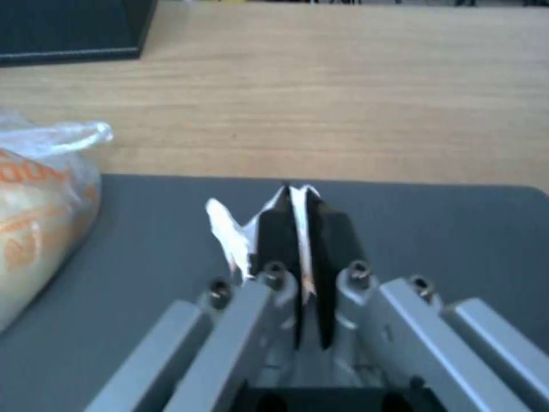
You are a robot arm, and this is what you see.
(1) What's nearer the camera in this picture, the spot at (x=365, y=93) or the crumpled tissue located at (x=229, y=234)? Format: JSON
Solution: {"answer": "crumpled tissue located at (x=229, y=234)"}
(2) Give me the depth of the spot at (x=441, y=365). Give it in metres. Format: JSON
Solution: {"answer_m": 0.062}
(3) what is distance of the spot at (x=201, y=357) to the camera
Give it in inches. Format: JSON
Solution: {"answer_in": 2.5}
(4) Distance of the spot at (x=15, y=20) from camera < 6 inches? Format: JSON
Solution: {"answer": false}
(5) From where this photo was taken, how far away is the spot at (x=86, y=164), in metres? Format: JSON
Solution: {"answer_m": 0.188}
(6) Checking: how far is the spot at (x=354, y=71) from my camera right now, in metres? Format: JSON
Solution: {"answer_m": 0.299}
